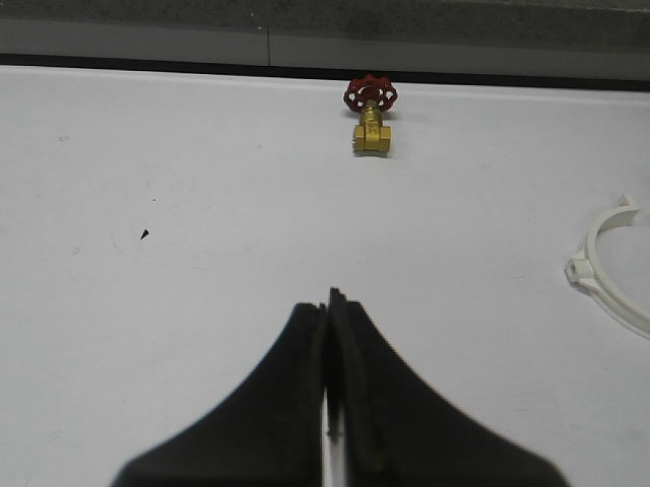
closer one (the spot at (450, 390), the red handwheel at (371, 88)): The spot at (450, 390)
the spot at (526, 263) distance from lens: 393 mm
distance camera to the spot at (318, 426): 68 mm
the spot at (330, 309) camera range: 124 mm
